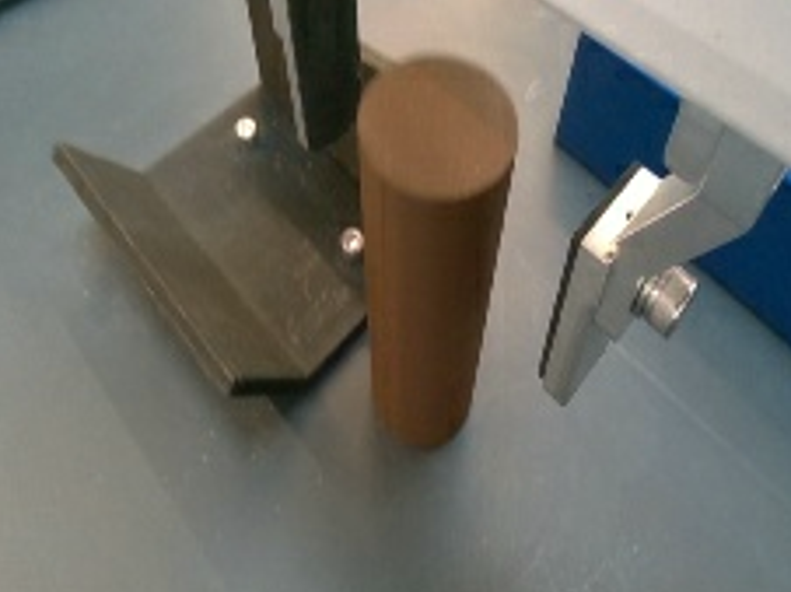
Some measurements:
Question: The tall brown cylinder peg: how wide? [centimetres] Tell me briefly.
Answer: Looks like 3.5 centimeters.

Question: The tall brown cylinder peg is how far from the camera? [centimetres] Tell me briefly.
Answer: About 13.1 centimeters from the camera.

